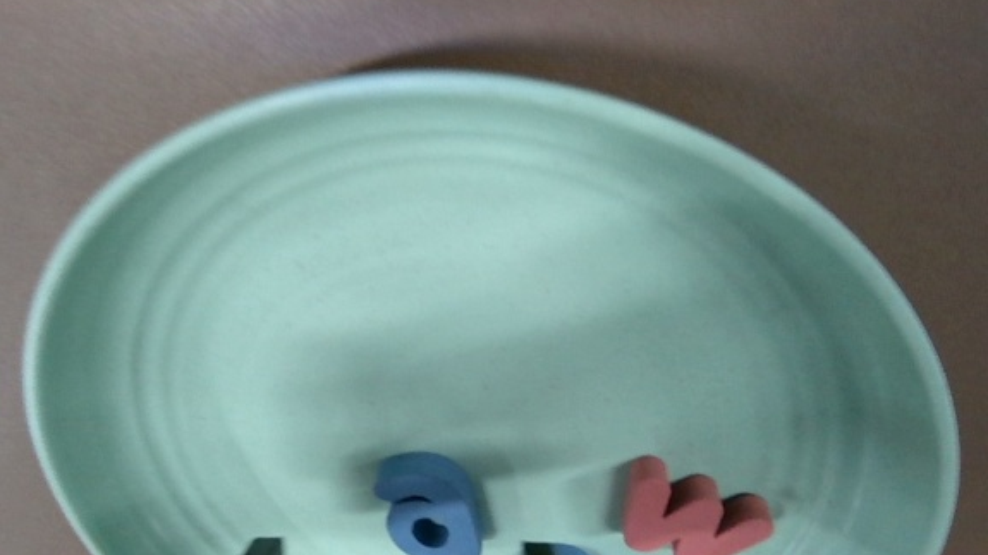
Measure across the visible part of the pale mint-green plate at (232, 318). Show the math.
Actual size ≈ 18.5 cm
Edge pixels: (46, 474), (921, 328)
Apparent size = √((921 - 46)² + (474 - 328)²) = 887 px
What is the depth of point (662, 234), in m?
0.131
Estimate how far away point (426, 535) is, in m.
0.179
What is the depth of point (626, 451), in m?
0.162
